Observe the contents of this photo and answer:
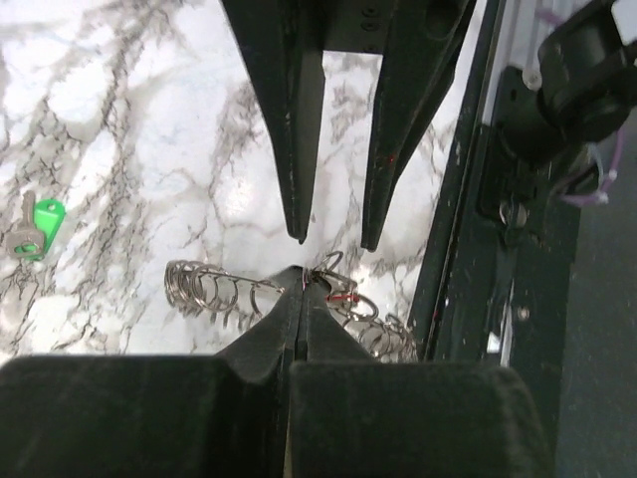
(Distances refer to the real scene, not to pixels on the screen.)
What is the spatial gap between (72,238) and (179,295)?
0.305 ft

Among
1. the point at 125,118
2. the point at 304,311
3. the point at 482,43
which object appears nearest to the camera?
the point at 304,311

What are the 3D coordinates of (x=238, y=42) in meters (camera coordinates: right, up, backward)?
(-0.023, 0.056, -0.107)

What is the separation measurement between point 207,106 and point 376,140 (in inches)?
11.12

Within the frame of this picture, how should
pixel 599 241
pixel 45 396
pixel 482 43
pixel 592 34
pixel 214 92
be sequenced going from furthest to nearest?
pixel 482 43 → pixel 599 241 → pixel 214 92 → pixel 592 34 → pixel 45 396

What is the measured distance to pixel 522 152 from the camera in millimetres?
391

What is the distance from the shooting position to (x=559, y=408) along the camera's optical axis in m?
0.338

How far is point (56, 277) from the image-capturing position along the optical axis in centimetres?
28.6

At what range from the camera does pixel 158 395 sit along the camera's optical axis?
32 mm

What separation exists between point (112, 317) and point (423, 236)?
0.268 meters

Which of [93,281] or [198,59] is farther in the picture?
[198,59]

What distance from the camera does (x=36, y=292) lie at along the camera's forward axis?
0.280m

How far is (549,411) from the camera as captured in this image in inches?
13.18

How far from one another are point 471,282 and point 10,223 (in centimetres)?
38.2

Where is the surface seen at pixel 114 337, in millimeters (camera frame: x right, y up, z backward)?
(-151, -68, -283)

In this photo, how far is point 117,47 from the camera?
353 mm

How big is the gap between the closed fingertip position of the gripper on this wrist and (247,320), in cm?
17.0

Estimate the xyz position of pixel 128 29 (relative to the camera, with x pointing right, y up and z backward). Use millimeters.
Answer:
(-180, 201, -361)

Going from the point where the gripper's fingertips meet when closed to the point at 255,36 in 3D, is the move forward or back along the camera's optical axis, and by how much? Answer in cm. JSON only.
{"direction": "back", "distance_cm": 4.4}

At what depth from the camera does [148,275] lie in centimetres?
30.1

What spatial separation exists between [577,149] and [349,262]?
1.005ft

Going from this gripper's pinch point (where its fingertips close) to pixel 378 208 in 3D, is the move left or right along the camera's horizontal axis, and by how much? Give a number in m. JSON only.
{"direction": "right", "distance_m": 0.026}

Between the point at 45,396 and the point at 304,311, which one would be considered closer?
the point at 45,396

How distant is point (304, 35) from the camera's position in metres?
0.115

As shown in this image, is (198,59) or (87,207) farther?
(198,59)

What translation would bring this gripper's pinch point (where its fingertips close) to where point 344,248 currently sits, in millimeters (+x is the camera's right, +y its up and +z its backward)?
(27, 15, -193)

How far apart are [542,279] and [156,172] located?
0.367m
